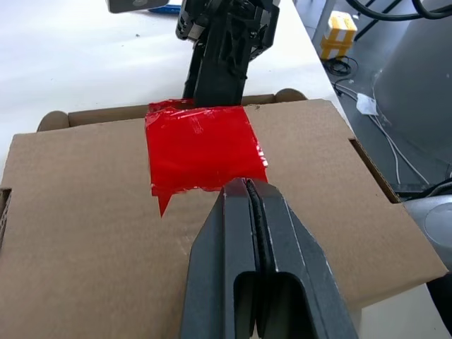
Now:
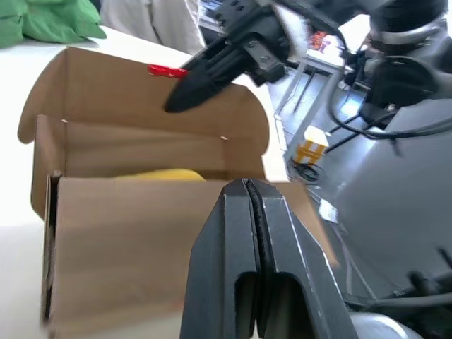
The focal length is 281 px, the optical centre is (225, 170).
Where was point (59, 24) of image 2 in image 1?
out of view
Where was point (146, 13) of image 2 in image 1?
out of view
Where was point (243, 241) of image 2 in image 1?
on the gripper
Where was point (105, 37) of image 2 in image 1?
out of view
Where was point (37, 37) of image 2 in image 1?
out of view
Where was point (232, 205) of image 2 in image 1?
on the gripper
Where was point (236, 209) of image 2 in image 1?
on the gripper
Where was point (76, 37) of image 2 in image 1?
out of view
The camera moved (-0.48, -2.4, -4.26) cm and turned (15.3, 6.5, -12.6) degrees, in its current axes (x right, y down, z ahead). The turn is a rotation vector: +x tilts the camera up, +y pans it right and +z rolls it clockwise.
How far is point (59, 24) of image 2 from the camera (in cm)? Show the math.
Match in image 1: out of view, so can't triangulate
Depth by eye: about 46.6 cm
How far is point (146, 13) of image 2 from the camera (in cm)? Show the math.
Match in image 1: out of view, so can't triangulate
Depth by eye: about 76.5 cm
